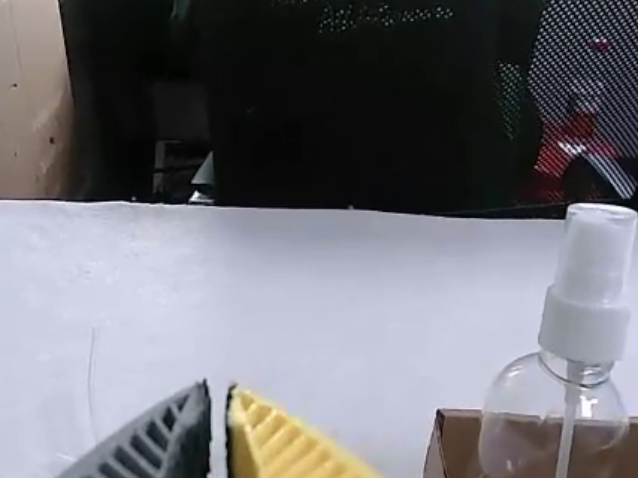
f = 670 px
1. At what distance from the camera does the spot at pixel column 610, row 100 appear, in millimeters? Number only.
726
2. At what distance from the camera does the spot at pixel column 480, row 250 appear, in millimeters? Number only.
559
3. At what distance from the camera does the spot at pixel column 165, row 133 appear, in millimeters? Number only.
2174
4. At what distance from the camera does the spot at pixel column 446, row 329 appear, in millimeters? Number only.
469
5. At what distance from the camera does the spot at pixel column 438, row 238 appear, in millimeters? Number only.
575
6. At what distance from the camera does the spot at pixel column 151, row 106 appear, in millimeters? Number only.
2128
